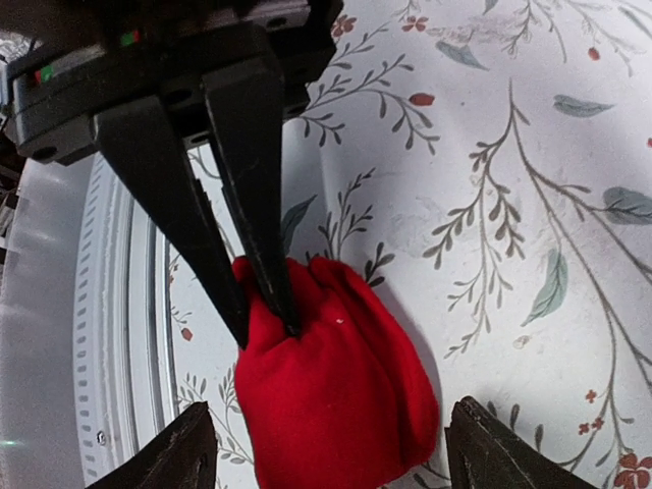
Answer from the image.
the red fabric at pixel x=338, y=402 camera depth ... 0.084m
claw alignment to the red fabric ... Right 0.001m; up 0.014m
